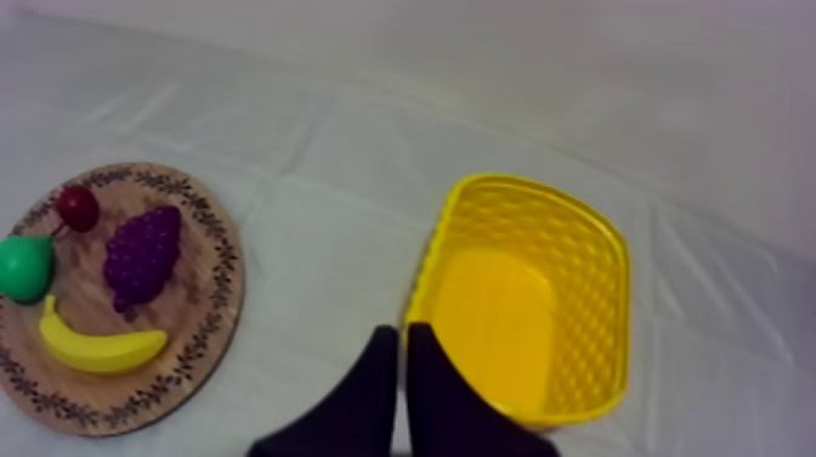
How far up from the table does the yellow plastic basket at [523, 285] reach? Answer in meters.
0.099

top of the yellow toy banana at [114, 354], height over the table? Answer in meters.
0.034

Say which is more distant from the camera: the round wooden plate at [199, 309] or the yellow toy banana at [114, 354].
round wooden plate

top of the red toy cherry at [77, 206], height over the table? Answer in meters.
0.041

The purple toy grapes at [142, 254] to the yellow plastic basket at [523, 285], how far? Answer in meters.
0.377

